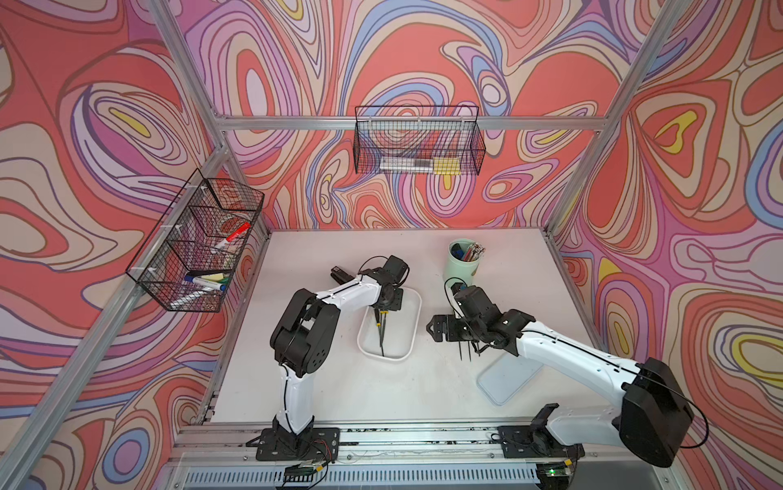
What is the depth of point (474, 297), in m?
0.641
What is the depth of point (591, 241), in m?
1.015
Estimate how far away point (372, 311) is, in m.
0.976
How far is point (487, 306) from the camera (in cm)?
64.5
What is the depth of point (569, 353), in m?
0.503
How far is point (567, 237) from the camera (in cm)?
116.4
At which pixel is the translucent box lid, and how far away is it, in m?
(500, 381), 0.828 m
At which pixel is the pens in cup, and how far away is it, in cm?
(475, 250), 91.8 cm
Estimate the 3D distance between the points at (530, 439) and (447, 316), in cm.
36.4
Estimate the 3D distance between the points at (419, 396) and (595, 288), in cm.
68.9
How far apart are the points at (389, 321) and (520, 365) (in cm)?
40.7
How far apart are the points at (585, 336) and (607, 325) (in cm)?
8.1
